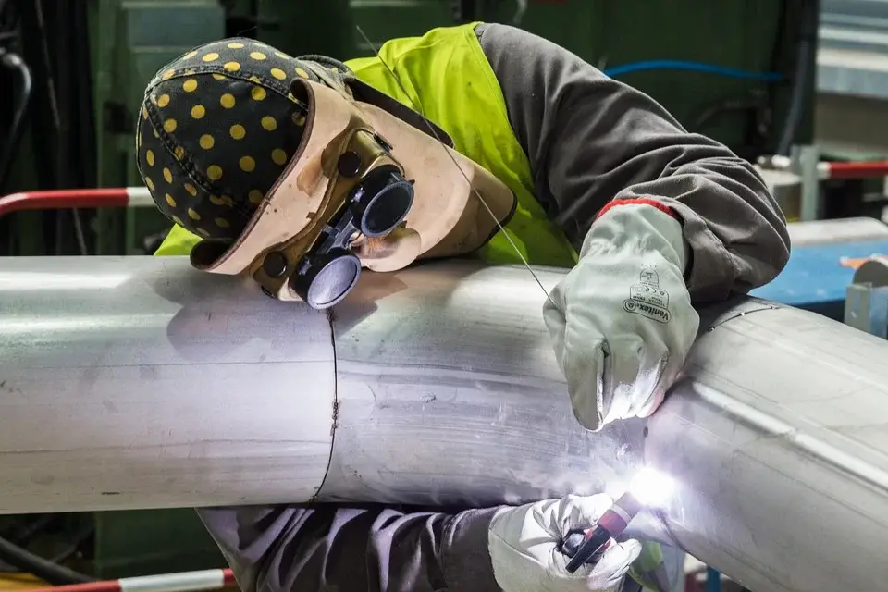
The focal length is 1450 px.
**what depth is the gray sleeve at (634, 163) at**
Roughly 152.2 centimetres from the viewpoint.

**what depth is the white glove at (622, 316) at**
Roughly 126.6 centimetres from the viewpoint.

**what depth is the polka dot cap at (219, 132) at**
Roughly 137.4 centimetres from the viewpoint.

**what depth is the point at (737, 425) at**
Roughly 126.1 centimetres from the viewpoint.

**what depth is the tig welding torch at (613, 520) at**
Roughly 131.2 centimetres from the viewpoint.

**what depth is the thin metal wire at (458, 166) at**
Roughly 151.1 centimetres from the viewpoint.

